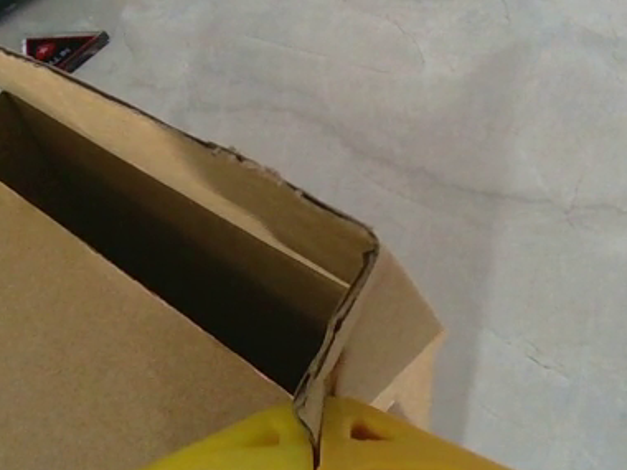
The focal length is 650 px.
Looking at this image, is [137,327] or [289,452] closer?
[289,452]

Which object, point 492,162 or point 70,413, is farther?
point 492,162

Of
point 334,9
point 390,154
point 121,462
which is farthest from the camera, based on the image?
point 334,9

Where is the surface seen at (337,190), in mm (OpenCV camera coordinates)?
(12, -22, 324)

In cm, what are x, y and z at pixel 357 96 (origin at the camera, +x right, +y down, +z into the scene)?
(2.4, -7.6, 35.4)

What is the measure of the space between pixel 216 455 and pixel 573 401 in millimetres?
206

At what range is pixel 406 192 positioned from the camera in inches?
12.35

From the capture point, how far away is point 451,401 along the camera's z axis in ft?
0.844

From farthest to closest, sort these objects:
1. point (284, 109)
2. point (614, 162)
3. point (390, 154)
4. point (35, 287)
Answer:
1. point (284, 109)
2. point (390, 154)
3. point (614, 162)
4. point (35, 287)

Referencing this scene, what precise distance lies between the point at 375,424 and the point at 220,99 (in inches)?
12.53

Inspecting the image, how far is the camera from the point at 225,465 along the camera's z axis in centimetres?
7.4

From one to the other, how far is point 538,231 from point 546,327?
0.045 meters

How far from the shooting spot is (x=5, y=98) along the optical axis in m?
0.167

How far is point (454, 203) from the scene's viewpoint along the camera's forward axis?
0.304 metres

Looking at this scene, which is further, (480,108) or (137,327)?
(480,108)

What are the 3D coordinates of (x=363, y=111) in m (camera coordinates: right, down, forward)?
(0.027, -0.067, 0.348)

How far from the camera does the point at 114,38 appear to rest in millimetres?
434

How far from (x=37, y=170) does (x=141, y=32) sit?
0.273 meters

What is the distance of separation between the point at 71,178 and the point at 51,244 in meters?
0.051

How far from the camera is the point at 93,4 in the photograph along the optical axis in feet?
1.516

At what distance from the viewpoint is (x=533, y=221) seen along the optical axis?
29.0cm

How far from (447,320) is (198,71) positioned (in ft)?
0.728

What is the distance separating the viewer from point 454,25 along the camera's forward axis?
36.6 cm
